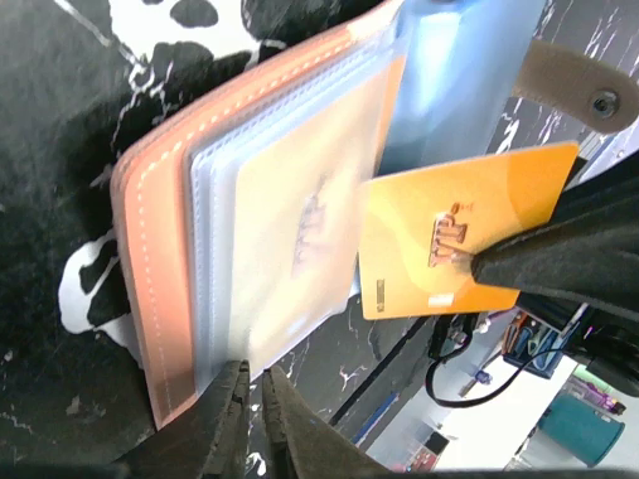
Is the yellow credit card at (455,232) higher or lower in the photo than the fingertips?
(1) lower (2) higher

2

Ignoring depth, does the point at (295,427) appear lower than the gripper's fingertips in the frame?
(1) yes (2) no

1

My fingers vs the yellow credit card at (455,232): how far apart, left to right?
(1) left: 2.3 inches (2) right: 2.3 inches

2

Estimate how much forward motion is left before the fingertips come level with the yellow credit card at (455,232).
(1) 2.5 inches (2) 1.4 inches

2

